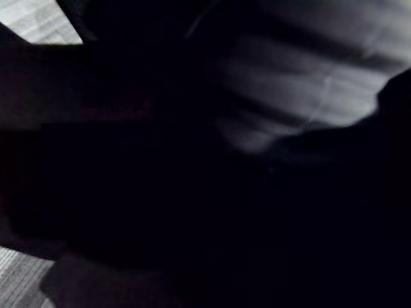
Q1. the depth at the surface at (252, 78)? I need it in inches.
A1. 2.2 in

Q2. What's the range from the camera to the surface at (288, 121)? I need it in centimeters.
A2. 6.3 cm

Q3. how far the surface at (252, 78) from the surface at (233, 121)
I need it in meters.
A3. 0.017 m

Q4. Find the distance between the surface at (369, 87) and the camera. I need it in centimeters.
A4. 6.0 cm

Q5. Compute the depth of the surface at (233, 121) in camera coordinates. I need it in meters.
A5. 0.070 m

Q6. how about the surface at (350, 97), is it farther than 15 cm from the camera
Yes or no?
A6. no

